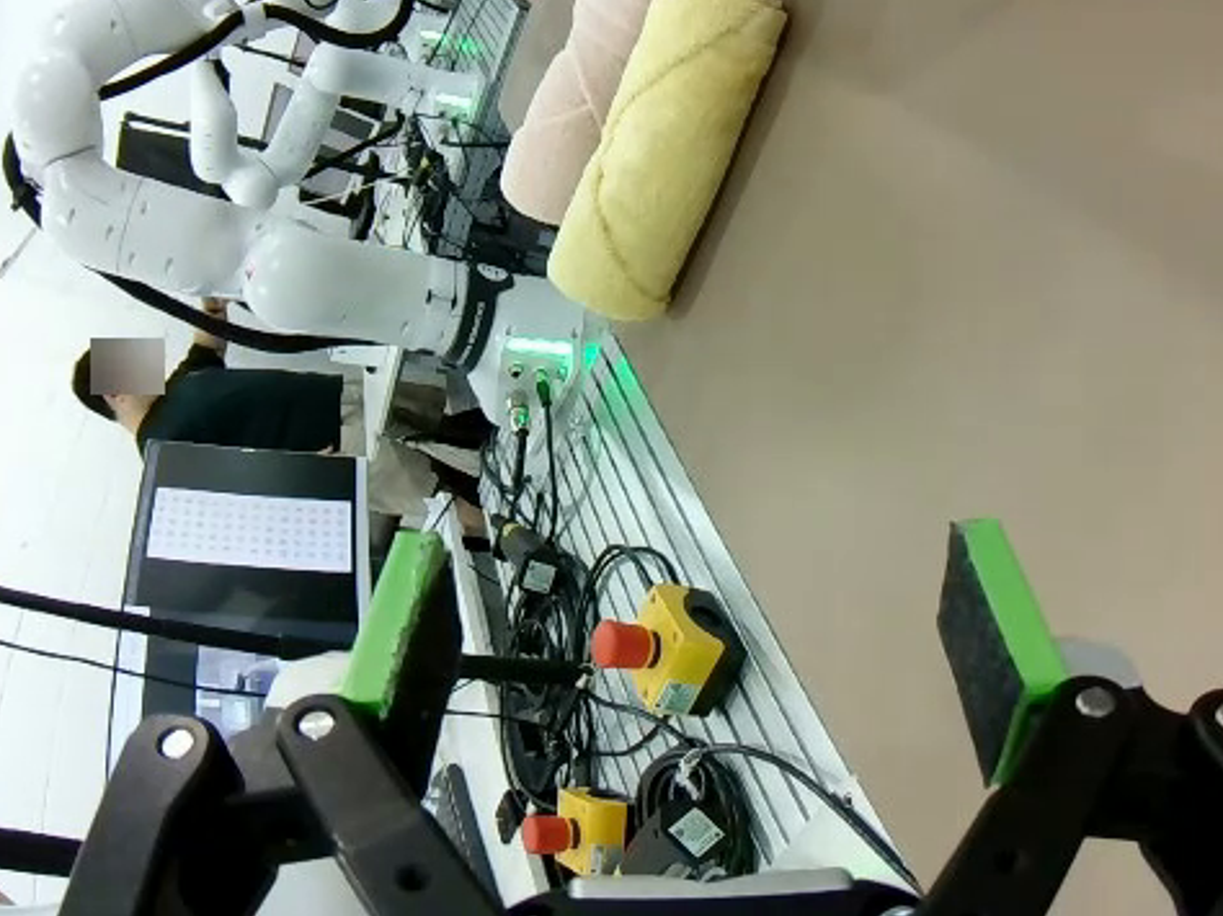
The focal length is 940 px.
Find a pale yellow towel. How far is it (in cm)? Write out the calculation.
Location: (666, 127)
Endpoints: (610, 109), (731, 159)
Size in the image = √((731 − 610)² + (159 − 109)²) = 131 px
Real size ≈ 7.8 cm
Depth = focal length × real size / size in the image = 940 × 7.8 / 131 = 56.0 cm
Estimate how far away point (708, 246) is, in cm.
55.8
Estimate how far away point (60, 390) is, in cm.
305.0
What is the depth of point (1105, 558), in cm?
27.1
